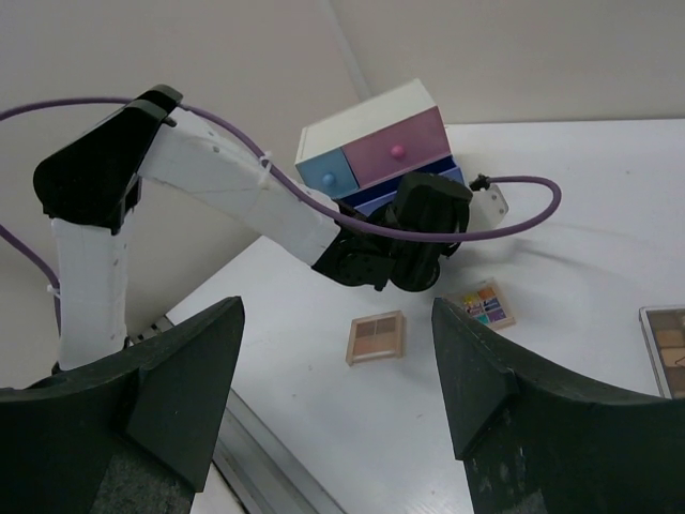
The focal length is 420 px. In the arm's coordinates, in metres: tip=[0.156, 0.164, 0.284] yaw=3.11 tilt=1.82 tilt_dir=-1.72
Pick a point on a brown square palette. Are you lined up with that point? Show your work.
Brown square palette: at (661, 321)
Where the gripper would land if it went straight down: below the image
Error right in the image ≈ 0.196 m
Error up in the image ≈ 0.170 m
Image right, in the arm's axes = (cos(yaw), sin(yaw)) = (cos(3.11), sin(3.11)) = (-1.000, 0.032)
Image up, in the arm's axes = (-sin(yaw), cos(yaw)) = (-0.032, -1.000)
Move = error right * image right + error up * image up = 0.196 * (-1.000, 0.032) + 0.170 * (-0.032, -1.000) = (-0.201, -0.164) m
Goal = tip + move = (0.156, 0.164) + (-0.201, -0.164) = (-0.045, 0.000) m
Length of the move = sqrt((-0.201)^2 + (-0.164)^2) = 0.259 m
Lined up (within 0.02 m)? 0.259 >= 0.02, so no
